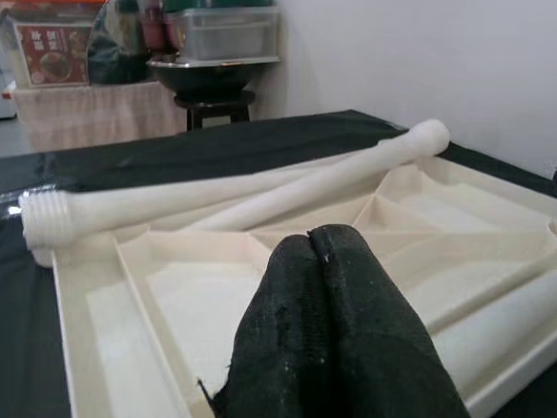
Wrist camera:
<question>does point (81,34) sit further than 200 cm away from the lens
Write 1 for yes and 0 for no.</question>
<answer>0</answer>
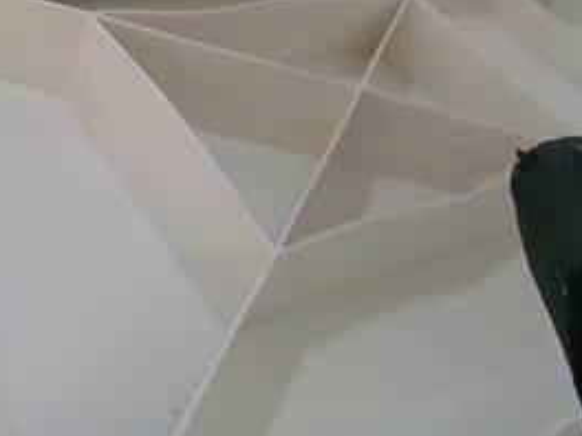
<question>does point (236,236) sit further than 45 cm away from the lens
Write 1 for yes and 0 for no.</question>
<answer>0</answer>
